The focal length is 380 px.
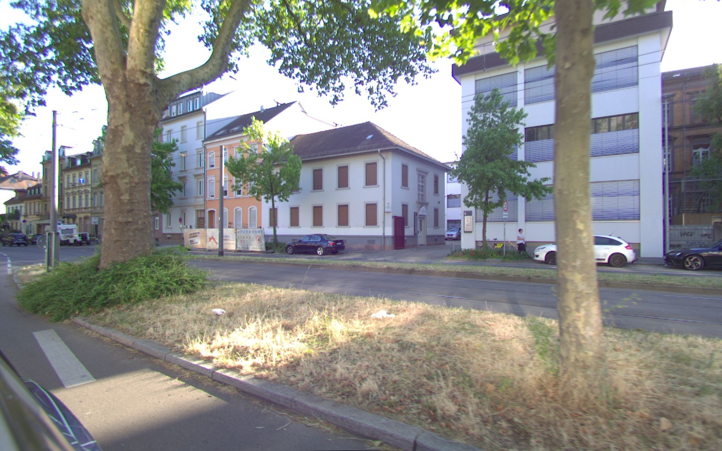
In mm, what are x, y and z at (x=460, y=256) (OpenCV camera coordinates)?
(6012, 1805, 21471)

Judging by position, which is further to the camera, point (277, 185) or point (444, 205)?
point (444, 205)

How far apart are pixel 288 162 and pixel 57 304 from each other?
23.8 m

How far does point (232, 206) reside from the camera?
40.2 meters

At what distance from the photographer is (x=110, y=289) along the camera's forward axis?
6.89 meters

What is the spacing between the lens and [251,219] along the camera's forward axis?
3880 cm

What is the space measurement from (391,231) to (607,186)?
1438cm

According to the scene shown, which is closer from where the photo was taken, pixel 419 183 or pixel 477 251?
pixel 477 251

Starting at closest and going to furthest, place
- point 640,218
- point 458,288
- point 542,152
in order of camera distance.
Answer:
point 458,288
point 640,218
point 542,152

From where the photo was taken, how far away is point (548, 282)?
36.5 ft

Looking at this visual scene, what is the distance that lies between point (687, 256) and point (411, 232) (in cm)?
1909

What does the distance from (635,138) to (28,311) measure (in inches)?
1057

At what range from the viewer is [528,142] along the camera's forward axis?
2421 centimetres

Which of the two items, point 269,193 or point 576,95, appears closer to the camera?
point 576,95

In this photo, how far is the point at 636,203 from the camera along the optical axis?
21104mm

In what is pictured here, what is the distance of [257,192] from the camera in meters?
32.3

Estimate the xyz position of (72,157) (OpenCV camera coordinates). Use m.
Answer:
(-50.26, -11.53, 66.71)

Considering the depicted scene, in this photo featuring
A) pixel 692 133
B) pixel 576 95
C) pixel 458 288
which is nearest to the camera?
pixel 576 95

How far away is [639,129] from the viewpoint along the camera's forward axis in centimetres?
2095

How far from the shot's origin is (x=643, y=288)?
9.89 m

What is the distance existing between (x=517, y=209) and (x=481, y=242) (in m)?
3.22

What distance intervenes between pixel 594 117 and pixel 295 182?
27.0 metres

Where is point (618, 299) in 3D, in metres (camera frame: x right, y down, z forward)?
(5.91, 1.65, 8.43)
